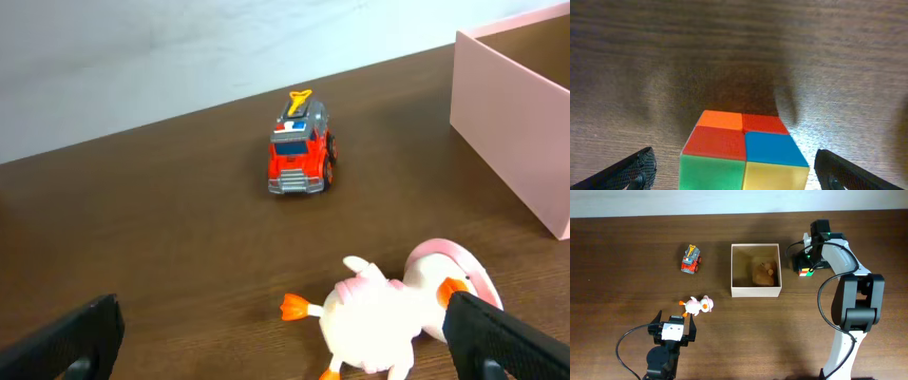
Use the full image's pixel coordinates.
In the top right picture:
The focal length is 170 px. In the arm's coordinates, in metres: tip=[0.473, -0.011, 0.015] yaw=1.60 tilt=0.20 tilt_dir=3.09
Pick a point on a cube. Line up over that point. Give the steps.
Cube: pixel (744, 157)
Where the gripper would land: (736, 138)
Offset right in the image ≈ 0.002 m
Offset up in the image ≈ 0.017 m (measured parallel to the ground, though from here the point appears below the landing spot)
Image right, in the arm's axes = (cos(yaw), sin(yaw)) = (cos(1.60), sin(1.60)) = (-0.029, 1.000)
Image up, in the arm's axes = (-sin(yaw), cos(yaw)) = (-1.000, -0.029)
Move = offset right × image right + offset up × image up = 0.002 × (-0.029, 1.000) + 0.017 × (-1.000, -0.029) = (-0.017, 0.002) m
New position = tip + move = (0.473, -0.011) + (-0.017, 0.002) = (0.456, -0.009) m
Length of the move = √((-0.017)² + 0.002²) = 0.017 m
Already lined up (within 0.02 m)? 0.017 < 0.02, so yes
